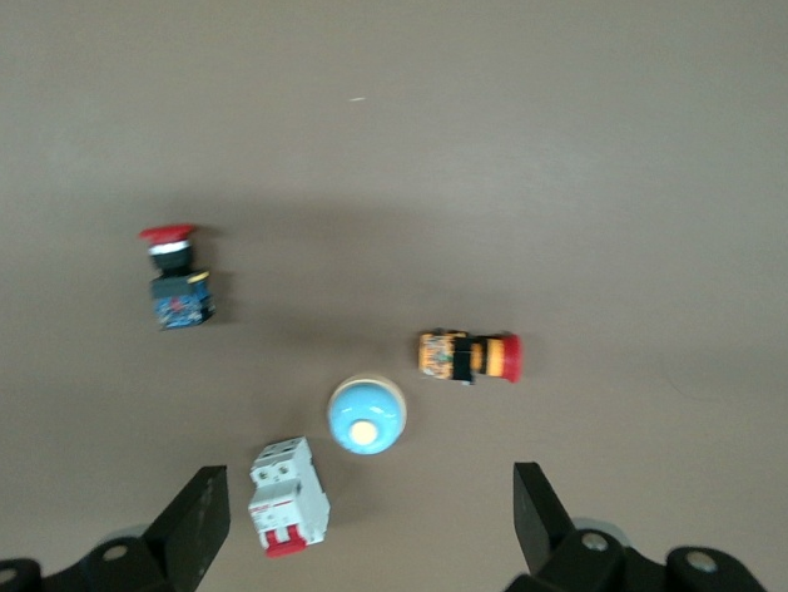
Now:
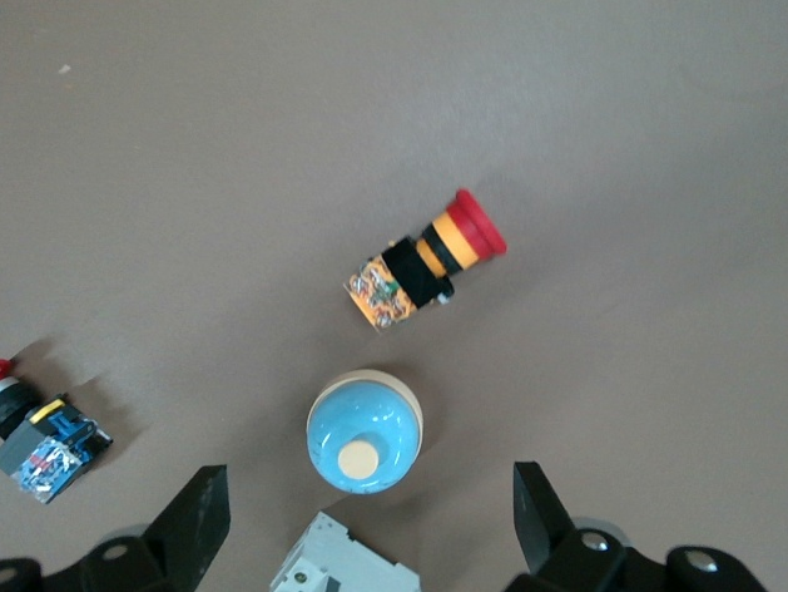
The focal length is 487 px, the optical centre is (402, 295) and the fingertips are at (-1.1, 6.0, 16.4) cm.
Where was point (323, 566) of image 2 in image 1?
[299, 472]
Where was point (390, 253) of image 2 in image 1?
[459, 340]
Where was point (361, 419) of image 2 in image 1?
[377, 411]
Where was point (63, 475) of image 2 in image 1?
[182, 321]
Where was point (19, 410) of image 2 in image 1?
[184, 267]
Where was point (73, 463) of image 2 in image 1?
[194, 319]
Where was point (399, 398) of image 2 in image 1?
[400, 410]
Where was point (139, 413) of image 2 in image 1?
[243, 310]
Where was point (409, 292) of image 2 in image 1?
[453, 368]
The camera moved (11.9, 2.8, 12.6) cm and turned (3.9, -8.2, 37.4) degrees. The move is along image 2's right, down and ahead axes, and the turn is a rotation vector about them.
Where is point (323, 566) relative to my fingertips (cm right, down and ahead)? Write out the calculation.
Same point in image 1: (299, 472)
Lens distortion: small
With the camera's turn undone = (299, 472) rotated by (-3.9, 8.2, -37.4) degrees = (505, 513)
Disparity in x = 505 - 323 = 182 px
Pixels from centre = 505 - 402 = 103 px
Depth = (focal length * move right - pixels from centre * move ahead) / disparity = (487 * 11.9 - 103 * 12.6) / 182 = (5795.3 - 1297.8) / 182 = 4497.5 / 182 = 24.7 cm
Right of the camera ~ -4.0 cm
Down from the camera ~ 13.9 cm
Offset = (right, down, depth) - fingertips = (-4.0, 13.9, 24.7) - (-1.1, 6.0, 16.4) = (-2.9, 7.9, 8.3) cm
If I closed now, would that point be between the fingertips? no
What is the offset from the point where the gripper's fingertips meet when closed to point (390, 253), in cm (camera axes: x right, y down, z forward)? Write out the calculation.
Same point in image 1: (459, 340)
Lens distortion: small
With the camera's turn undone = (459, 340) rotated by (-3.9, 8.2, -37.4) degrees = (554, 305)
Disparity in x = 554 - 390 = 164 px
Pixels from centre = 554 - 402 = 152 px
Depth = (focal length * move right - pixels from centre * move ahead) / disparity = (487 * 11.9 - 152 * 12.6) / 164 = (5795.3 - 1915.2) / 164 = 3880.1 / 164 = 23.7 cm
Right of the camera = (x - centre x) * depth / focal length = (390 - 402) * 23.7 / 487 = -0.6 cm
Down from the camera = (y - centre y) * depth / focal length = (253 - 295) * 23.7 / 487 = -2.0 cm
Offset = (right, down, depth) - fingertips = (-0.6, -2.0, 23.7) - (-1.1, 6.0, 16.4) = (0.5, -8.0, 7.3) cm
If I closed now, would that point be between the fingertips? no
